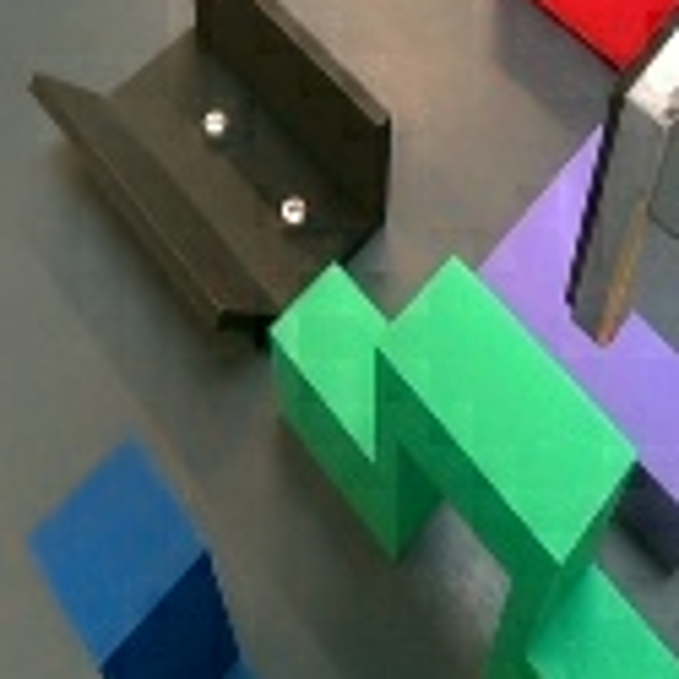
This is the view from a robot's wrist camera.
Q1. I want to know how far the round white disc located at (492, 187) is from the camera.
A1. Not visible.

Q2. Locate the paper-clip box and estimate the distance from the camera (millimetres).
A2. Not found.

Q3. Depth of the point at (323, 670) from the viewer?
A3. 282 millimetres.

Q4. Depth of the fixture located at (225, 154) from the viewer?
A4. 360 millimetres.

